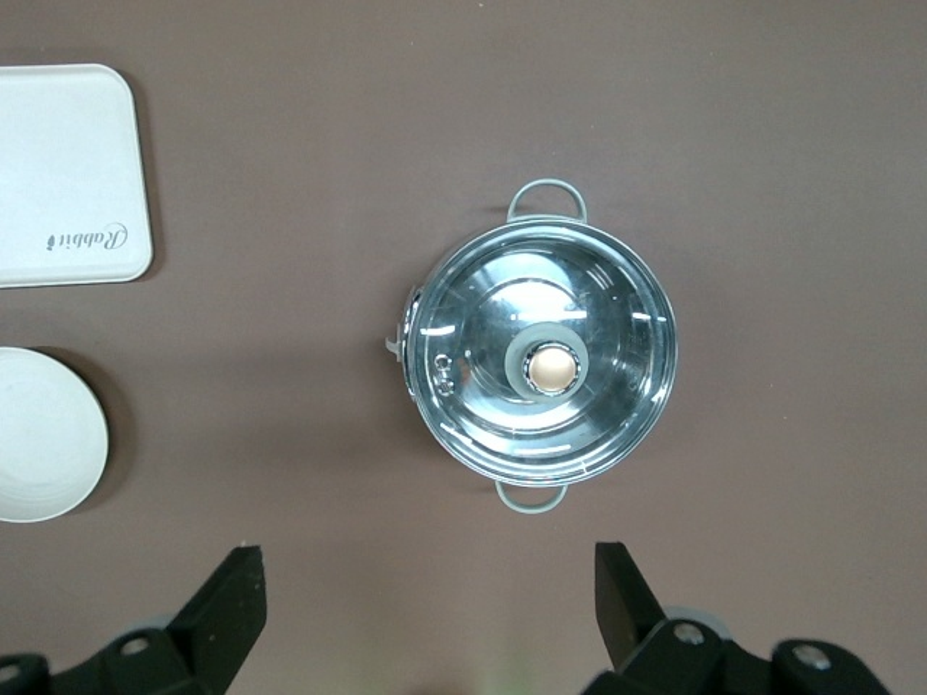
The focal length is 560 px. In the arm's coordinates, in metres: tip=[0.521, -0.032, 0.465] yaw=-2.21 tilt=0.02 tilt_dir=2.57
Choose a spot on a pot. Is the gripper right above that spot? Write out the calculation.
Pot: pixel (532, 346)
Spot straight below the gripper: (451, 354)
Offset right in the picture ~ 0.068 m
Offset up in the picture ~ 0.021 m
Picture right, in the arm's axes = (cos(yaw), sin(yaw)) = (cos(-2.21), sin(-2.21)) = (-0.597, -0.803)
Picture up, in the arm's axes = (-sin(yaw), cos(yaw)) = (0.803, -0.597)
Move = offset right * picture right + offset up * picture up = 0.068 * (-0.597, -0.803) + 0.021 * (0.803, -0.597) = (-0.024, -0.067) m
Target = tip + move = (0.521, -0.032) + (-0.024, -0.067) = (0.497, -0.099) m
Length of the move = sqrt((-0.024)**2 + (-0.067)**2) = 0.071 m
Lined up (within 0.02 m)? 0.071 >= 0.02, so no
